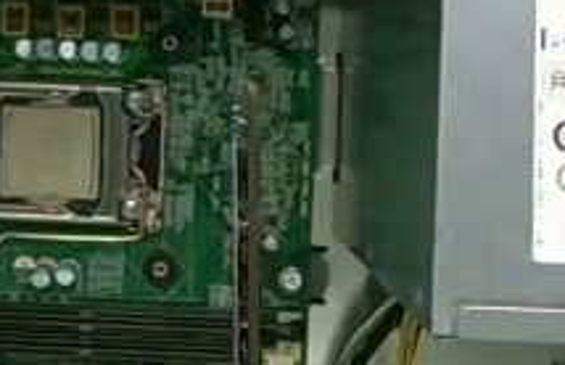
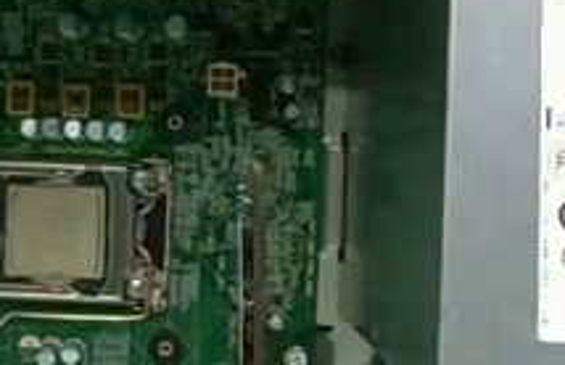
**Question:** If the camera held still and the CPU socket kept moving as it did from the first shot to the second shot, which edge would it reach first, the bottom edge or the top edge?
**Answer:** The bottom edge

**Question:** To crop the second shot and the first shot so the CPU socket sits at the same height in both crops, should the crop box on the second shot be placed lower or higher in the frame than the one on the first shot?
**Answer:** Lower

